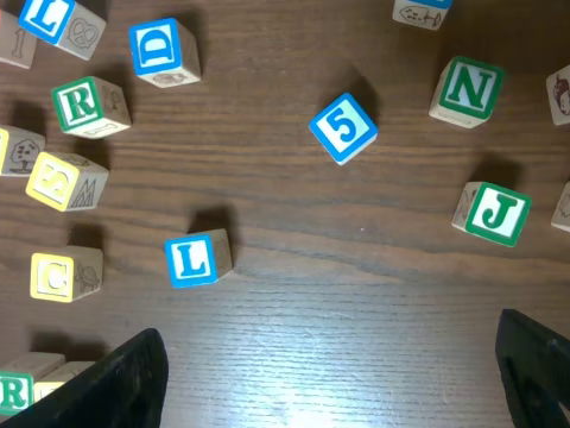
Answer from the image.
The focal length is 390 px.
<question>To end up at the green-edged cube at (493,208), should the blue-framed cube at (342,126) be nudged left or right?</question>
<answer>right</answer>
<question>In this photo, would you say the blue-framed cube at (342,126) is down or up from the green-edged cube at (493,208)?</question>
<answer>up</answer>
<question>Relative position in the image: is the green-edged cube at (493,208) right or left of the yellow cube at (68,178)?</question>
<answer>right</answer>
<question>Is advancing the gripper 400 mm enough to take its fingertips past the yellow cube at (68,178)? (Y/N)</question>
<answer>Y</answer>
